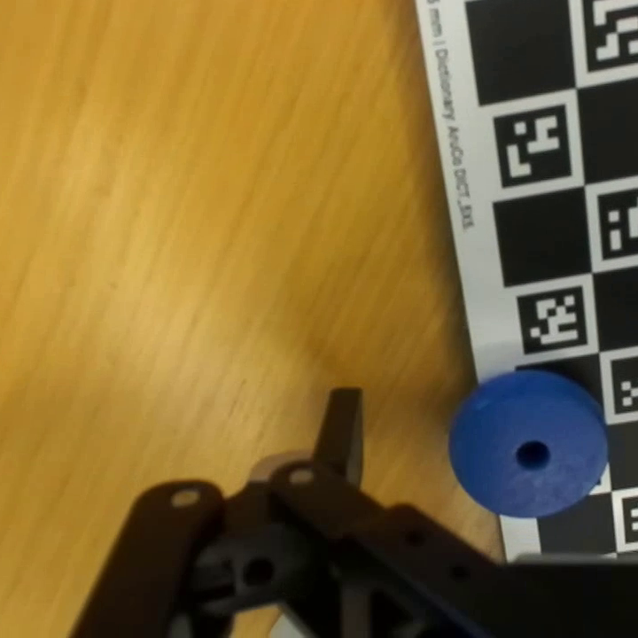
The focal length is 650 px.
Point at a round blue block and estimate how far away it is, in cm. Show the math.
Location: (529, 448)
Opposite edges: (449, 444), (607, 444)
Apparent span = 607 - 449 = 158 px
True span ≈ 3.7 cm
Depth = focal length · true span / apparent span = 650 · 3.7 / 158 = 15.2 cm
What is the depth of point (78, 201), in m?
0.143
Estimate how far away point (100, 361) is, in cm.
15.7
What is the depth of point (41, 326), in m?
0.153
